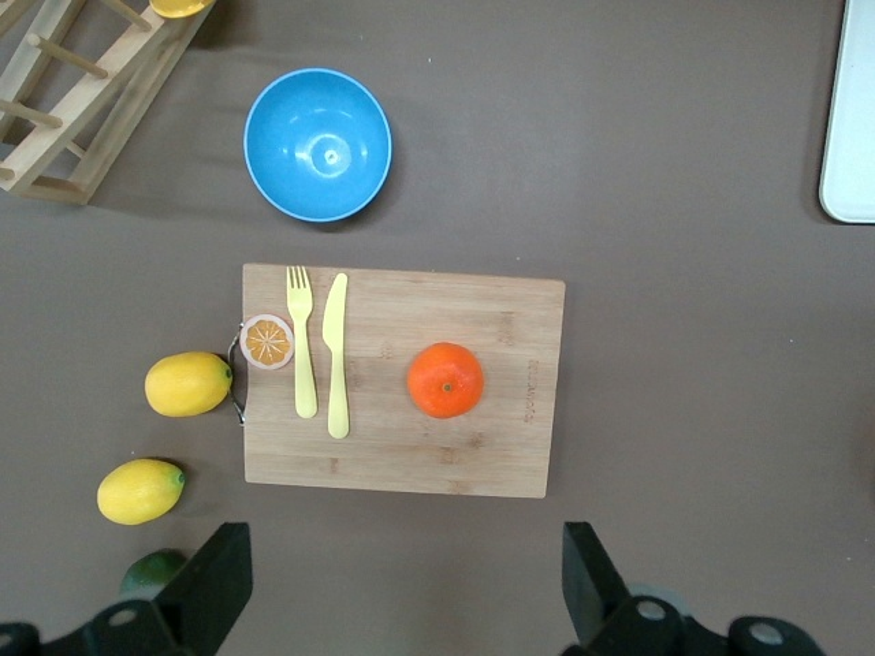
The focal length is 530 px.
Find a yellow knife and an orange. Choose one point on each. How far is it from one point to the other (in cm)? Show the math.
Yellow knife: pixel (337, 354), depth ≈ 54.9 cm
Orange: pixel (446, 379), depth ≈ 49.5 cm
Gap in the image plane ≈ 11.4 cm
Depth gap = 54.9 − 49.5 = 5.4 cm
Straight-line distance = √(gap in the image plane² + depth gap²) = √(11.4² + 5.4²) = 12.6 cm
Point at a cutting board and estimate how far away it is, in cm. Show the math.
Pixel: (404, 379)
Opposite edges: (246, 374), (553, 389)
Apparent size = √((553 − 246)² + (389 − 374)²) = 307 px
Physical size ≈ 32.3 cm
Depth = focal length × physical size / apparent size = 530 × 32.3 / 307 = 55.8 cm
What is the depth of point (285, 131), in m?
0.500
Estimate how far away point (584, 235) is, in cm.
54.5
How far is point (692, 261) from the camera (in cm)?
55.0
